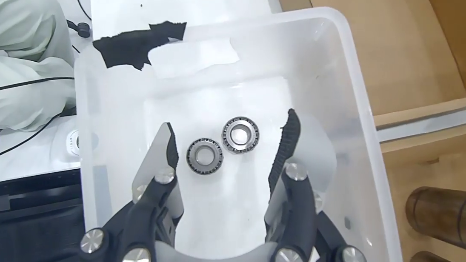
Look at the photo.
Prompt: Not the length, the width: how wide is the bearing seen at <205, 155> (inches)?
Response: 1.4 inches

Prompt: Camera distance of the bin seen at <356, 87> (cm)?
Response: 13.1 centimeters

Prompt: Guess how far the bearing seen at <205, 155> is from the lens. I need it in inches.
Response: 8.4 inches

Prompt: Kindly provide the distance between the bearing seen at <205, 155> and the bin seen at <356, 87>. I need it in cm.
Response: 14.7 centimeters

